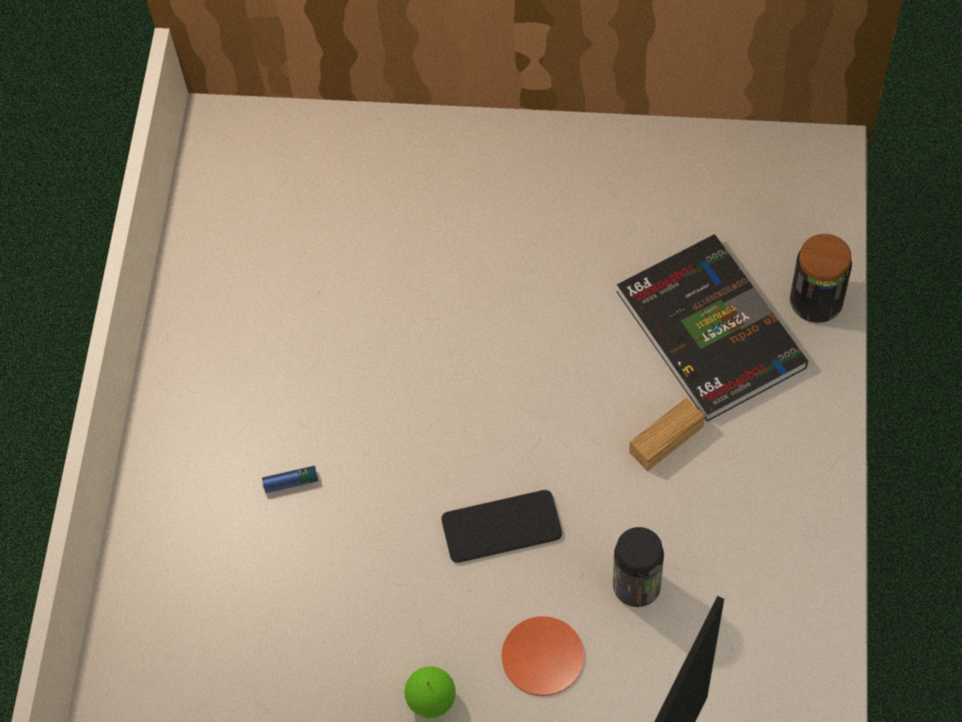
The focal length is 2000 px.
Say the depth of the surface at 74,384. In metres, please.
3.65

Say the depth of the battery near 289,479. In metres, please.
2.56

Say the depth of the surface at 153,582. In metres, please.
2.53

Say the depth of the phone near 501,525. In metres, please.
2.53

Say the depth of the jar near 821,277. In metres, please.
2.56

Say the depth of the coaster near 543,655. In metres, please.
2.45

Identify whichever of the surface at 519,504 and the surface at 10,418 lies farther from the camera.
surface at 10,418

